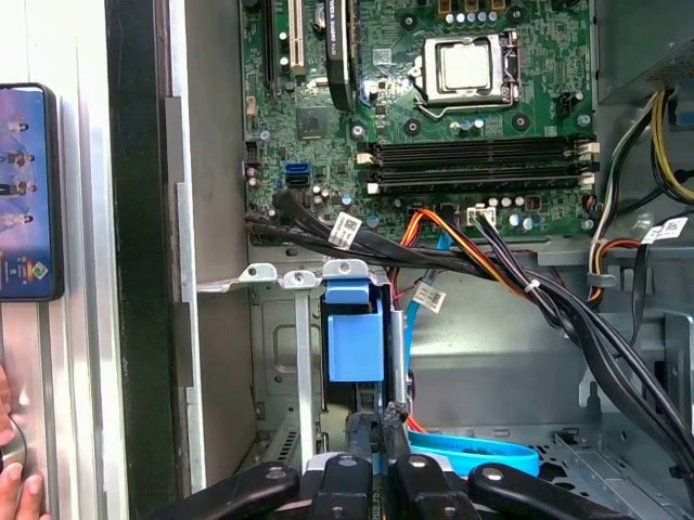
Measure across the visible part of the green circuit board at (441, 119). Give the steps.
Real span ≈ 24.3 cm
Edge pixels: (245, 119), (591, 119)
Span in pixels = 591 - 245 = 346 px
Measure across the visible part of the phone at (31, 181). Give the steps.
Real span ≈ 16.6 cm
Edge pixels: (31, 83), (31, 300)
Span in pixels = 300 - 83 = 217 px
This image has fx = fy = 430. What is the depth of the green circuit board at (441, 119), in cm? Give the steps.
Distance from the camera = focal length * real span / span in pixels = 430 * 24.3 / 346 = 30.2 cm
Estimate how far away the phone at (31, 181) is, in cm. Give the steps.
Distance from the camera = focal length * real span / span in pixels = 430 * 16.6 / 217 = 32.9 cm
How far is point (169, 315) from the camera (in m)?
0.153
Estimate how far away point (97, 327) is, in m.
0.339
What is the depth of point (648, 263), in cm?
23.8
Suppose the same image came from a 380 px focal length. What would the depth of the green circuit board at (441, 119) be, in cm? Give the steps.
Distance from the camera = focal length * real span / span in pixels = 380 * 24.3 / 346 = 26.7 cm
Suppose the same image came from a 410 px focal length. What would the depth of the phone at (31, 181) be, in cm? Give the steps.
Distance from the camera = focal length * real span / span in pixels = 410 * 16.6 / 217 = 31.4 cm
